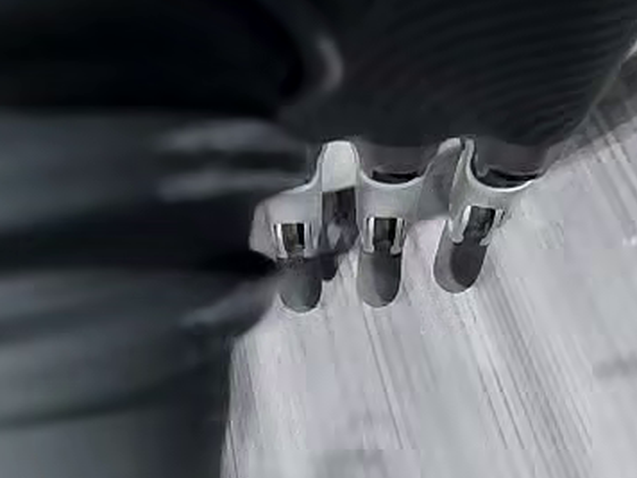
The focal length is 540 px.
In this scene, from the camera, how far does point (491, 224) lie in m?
0.140

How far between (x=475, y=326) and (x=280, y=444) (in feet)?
0.868

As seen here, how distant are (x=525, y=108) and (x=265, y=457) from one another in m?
0.612

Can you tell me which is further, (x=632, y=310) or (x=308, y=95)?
(x=632, y=310)

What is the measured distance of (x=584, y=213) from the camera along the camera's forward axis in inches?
23.33

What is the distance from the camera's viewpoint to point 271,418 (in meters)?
0.630

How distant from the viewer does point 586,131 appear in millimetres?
639

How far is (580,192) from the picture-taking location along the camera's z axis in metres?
0.606

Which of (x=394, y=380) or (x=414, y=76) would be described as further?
(x=394, y=380)

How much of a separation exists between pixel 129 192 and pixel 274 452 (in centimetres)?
61.2

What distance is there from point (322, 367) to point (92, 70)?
609 mm

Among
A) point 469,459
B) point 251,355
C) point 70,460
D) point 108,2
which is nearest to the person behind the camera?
point 108,2

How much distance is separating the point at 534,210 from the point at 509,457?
0.279 metres

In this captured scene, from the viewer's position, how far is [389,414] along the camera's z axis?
0.574 m

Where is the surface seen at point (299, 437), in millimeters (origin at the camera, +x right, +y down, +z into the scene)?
(-23, 231, 604)

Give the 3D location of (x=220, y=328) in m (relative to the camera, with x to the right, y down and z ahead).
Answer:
(-0.012, 0.011, 0.063)

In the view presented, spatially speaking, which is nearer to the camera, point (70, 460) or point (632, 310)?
point (70, 460)

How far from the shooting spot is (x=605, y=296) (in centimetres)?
54.1

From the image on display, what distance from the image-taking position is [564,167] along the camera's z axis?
0.629 metres

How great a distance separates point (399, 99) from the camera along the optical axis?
0.217 feet

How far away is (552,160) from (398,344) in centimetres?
51.3

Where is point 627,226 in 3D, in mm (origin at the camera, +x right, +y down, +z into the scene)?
(327, -13, 566)

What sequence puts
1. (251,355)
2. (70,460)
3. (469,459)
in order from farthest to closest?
1. (251,355)
2. (469,459)
3. (70,460)
